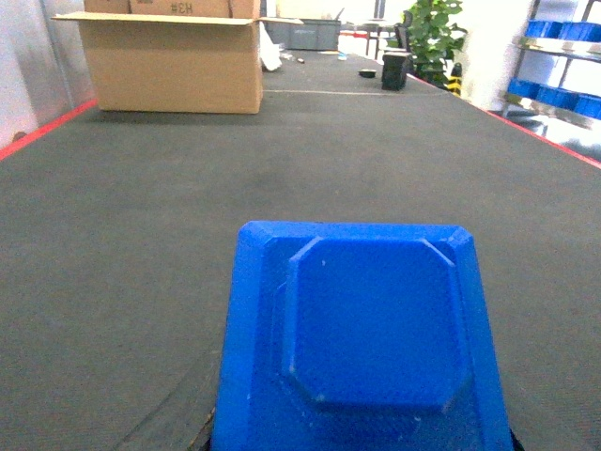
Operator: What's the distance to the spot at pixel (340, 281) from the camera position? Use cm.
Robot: 6.7 cm
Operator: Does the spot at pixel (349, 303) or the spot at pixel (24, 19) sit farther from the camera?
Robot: the spot at pixel (24, 19)
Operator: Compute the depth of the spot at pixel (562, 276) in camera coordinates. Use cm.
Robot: 48.6 cm
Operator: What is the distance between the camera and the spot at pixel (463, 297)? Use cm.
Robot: 6.8 cm
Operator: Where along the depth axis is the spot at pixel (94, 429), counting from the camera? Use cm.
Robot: 29.4 cm
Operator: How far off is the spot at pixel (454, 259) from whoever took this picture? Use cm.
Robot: 7.0 cm
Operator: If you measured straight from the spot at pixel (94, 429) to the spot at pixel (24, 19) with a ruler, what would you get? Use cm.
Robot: 106.0 cm
